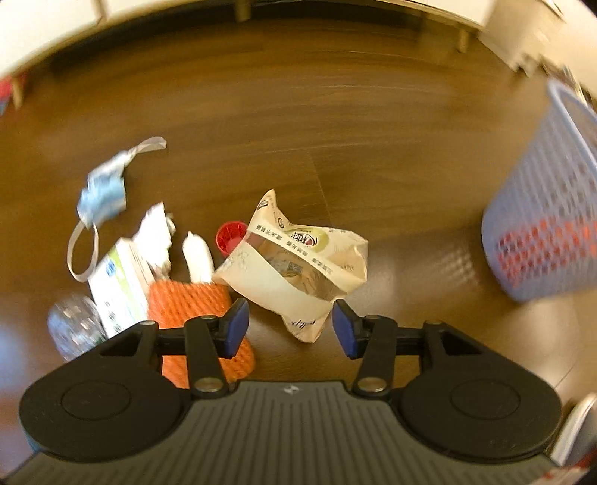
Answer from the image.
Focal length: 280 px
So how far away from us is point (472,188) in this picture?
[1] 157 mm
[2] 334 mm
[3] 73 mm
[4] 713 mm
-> [2] 334 mm
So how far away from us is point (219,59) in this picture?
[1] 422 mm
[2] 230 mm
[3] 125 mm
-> [1] 422 mm
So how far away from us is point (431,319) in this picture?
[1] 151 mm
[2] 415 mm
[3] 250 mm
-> [3] 250 mm
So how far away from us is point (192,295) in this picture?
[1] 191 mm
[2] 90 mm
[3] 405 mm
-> [1] 191 mm
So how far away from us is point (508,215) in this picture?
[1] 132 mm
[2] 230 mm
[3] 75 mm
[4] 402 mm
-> [2] 230 mm
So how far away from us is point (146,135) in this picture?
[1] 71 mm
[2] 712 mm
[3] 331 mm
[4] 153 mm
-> [3] 331 mm
